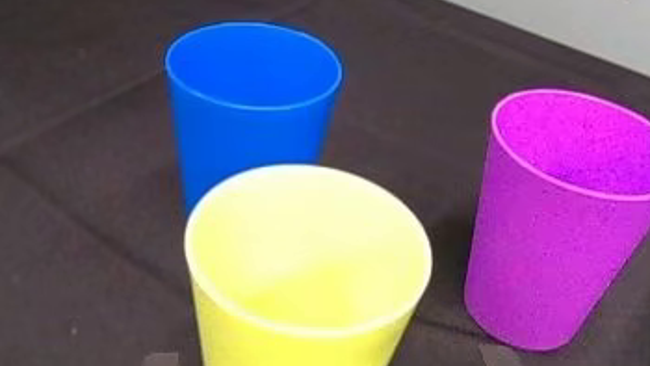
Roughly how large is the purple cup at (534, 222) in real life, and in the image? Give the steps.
Actual span ≈ 9.3 cm
Edge pixels: (470, 313), (616, 106)
Apparent span = √((616 - 470)² + (313 - 106)²) = 253 px
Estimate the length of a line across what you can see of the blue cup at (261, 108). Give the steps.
Actual span ≈ 5.6 cm
Edge pixels: (175, 121), (333, 98)
Apparent span = √((333 - 175)² + (121 - 98)²) = 160 px
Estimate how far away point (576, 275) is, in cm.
24.2
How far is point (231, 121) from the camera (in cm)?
24.2
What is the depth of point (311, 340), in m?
0.162
